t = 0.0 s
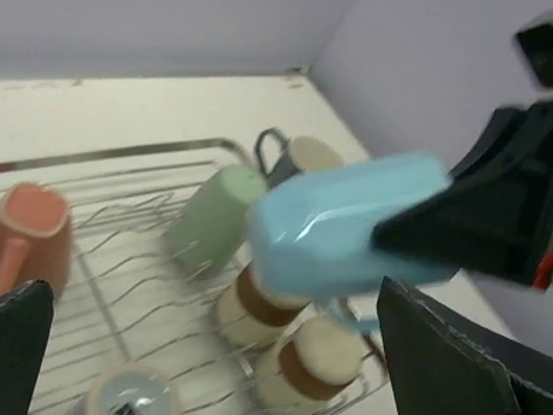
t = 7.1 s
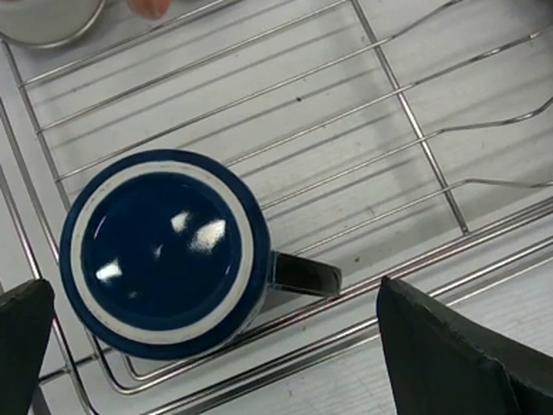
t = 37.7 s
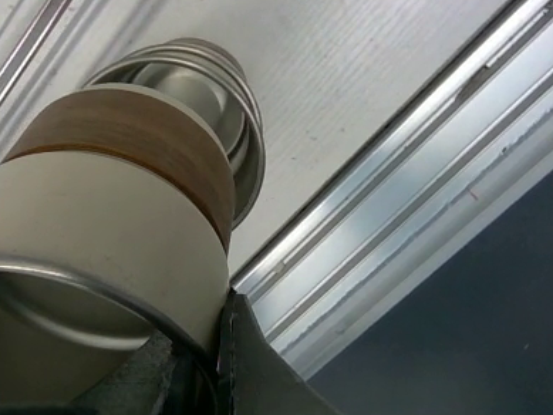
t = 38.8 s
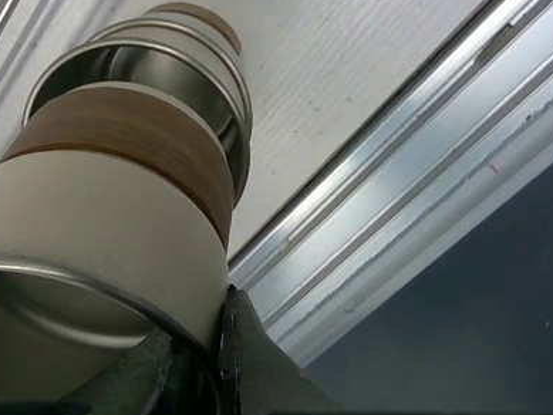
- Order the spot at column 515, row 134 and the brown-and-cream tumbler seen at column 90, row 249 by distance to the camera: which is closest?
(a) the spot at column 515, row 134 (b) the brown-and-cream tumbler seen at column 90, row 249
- b
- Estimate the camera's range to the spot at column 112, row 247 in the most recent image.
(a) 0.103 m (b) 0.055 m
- a
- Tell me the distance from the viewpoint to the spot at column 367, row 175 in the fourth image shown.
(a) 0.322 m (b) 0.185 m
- a
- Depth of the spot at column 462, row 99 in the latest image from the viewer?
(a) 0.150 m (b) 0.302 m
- b
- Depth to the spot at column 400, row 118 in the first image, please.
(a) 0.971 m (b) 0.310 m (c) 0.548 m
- a
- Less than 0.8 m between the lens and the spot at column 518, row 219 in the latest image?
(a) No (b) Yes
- b
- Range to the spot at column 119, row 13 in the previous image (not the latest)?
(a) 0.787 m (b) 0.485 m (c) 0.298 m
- c
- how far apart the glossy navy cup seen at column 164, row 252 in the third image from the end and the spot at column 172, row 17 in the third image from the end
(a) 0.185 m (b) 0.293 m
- a
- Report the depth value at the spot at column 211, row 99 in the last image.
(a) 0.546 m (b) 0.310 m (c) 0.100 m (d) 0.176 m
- d
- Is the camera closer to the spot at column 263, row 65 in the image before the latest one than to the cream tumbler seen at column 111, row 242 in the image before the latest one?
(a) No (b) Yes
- a
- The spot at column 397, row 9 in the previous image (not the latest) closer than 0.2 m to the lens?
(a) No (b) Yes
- a
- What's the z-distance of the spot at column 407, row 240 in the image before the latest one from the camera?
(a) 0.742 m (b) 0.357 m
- b
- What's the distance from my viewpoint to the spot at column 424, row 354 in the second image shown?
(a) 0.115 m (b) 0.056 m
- a
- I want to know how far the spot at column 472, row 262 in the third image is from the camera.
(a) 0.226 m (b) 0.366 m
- b
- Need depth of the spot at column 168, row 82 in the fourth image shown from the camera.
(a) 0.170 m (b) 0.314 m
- a
